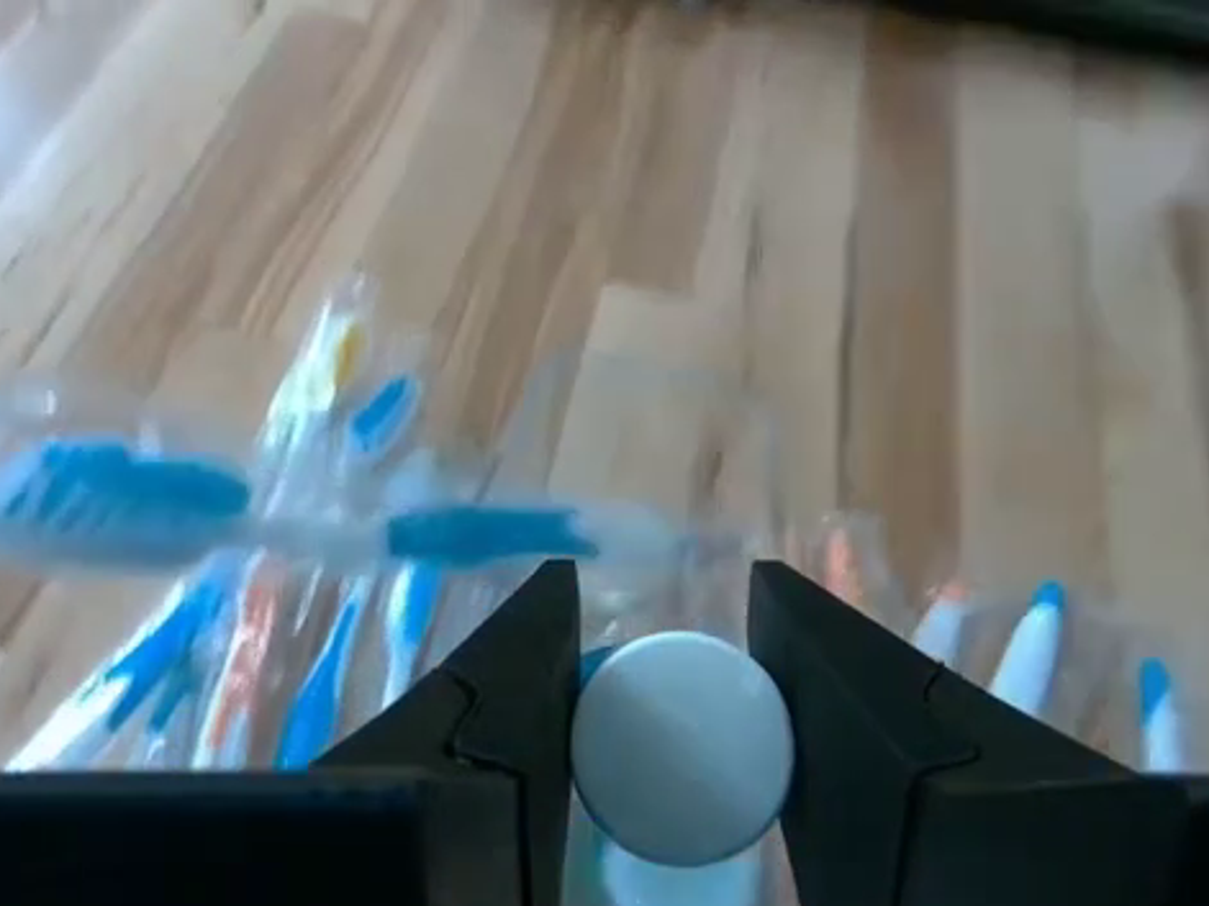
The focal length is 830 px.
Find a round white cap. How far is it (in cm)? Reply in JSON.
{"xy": [681, 740], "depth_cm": 8.5}
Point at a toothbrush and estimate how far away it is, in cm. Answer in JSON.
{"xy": [1022, 678], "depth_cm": 24.4}
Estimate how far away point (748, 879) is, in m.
0.20
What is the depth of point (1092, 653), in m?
0.25
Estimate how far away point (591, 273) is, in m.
0.32
